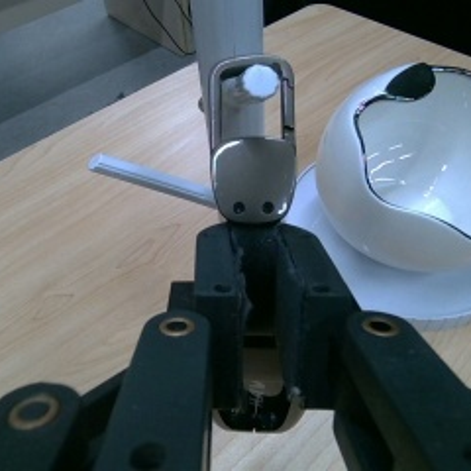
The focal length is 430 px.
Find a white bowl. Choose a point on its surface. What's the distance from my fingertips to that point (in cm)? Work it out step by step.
Where the fingertips would meet: at (246, 263), depth ~ 11.4 cm
White bowl: at (430, 187), depth ~ 31.2 cm
Forward = object depth - fingertip depth = 31.2 - 11.4 = 19.8 cm
Right of the fingertips ~ 15.2 cm
Down from the fingertips ~ -4.3 cm
Distance = sqrt(forward**2 + right**2 + down**2) = sqrt(19.8**2 + 15.2**2 + (-4.3)**2) = 25.3 cm
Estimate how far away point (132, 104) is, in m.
0.457
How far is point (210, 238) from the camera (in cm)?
10.9
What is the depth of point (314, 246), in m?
0.100
